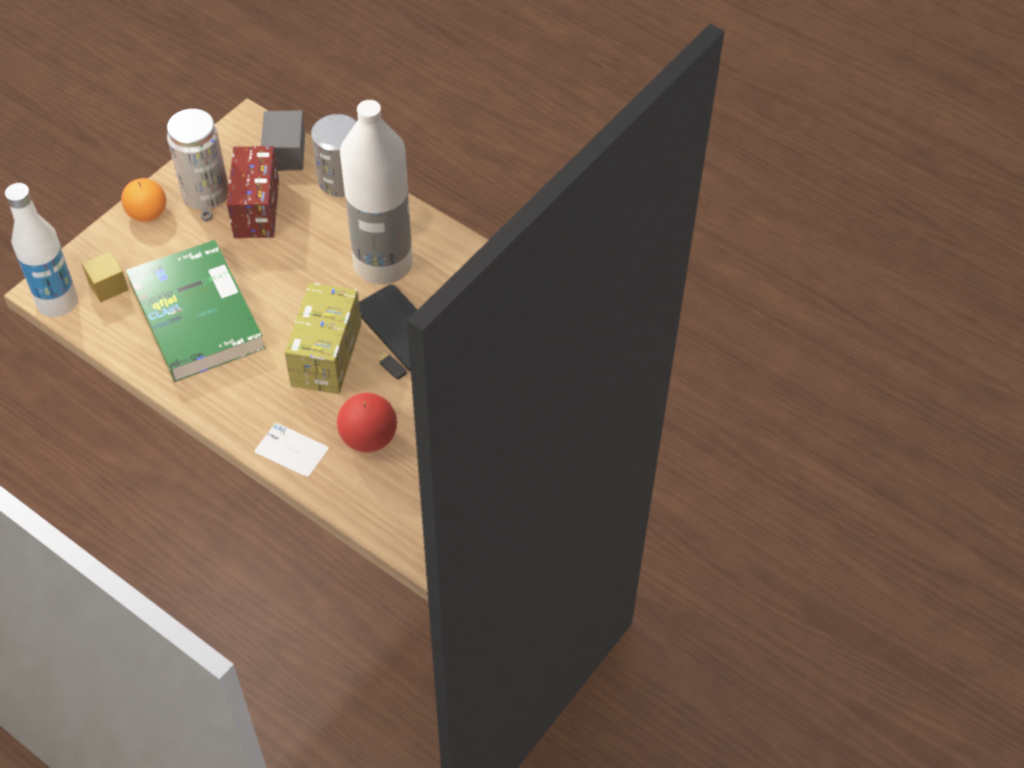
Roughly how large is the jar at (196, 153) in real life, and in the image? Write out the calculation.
Physical span ~ 15.5 cm
Edges: (186, 110), (210, 208)
Span in pixels = sqrt((210 - 186)**2 + (208 - 110)**2) = 101 px
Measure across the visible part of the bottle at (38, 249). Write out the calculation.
Physical span ~ 5.8 cm
Edges: (18, 257), (58, 242)
Span in pixels = sqrt((58 - 18)**2 + (257 - 242)**2) = 43 px
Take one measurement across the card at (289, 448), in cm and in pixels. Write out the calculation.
Physical span ~ 8.4 cm
Edges: (265, 437), (318, 462)
Span in pixels = sqrt((318 - 265)**2 + (462 - 437)**2) = 59 px
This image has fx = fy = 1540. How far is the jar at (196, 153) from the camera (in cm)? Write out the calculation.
Distance from the camera = focal length * physical span / span in pixels = 1540 * 15.5 / 101 = 236.3 cm
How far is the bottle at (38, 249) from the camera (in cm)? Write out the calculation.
Distance from the camera = focal length * physical span / span in pixels = 1540 * 5.8 / 43 = 207.7 cm
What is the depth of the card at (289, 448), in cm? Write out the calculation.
Distance from the camera = focal length * physical span / span in pixels = 1540 * 8.4 / 59 = 219.3 cm
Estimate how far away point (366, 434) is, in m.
2.03
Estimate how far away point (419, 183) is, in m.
3.56
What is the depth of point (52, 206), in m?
3.51
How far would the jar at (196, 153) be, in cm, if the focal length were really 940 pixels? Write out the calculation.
Distance from the camera = focal length * physical span / span in pixels = 940 * 15.5 / 101 = 144.3 cm
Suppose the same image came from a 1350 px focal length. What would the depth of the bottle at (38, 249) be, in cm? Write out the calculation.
Distance from the camera = focal length * physical span / span in pixels = 1350 * 5.8 / 43 = 182.1 cm
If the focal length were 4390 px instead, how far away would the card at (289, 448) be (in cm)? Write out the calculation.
Distance from the camera = focal length * physical span / span in pixels = 4390 * 8.4 / 59 = 625.0 cm
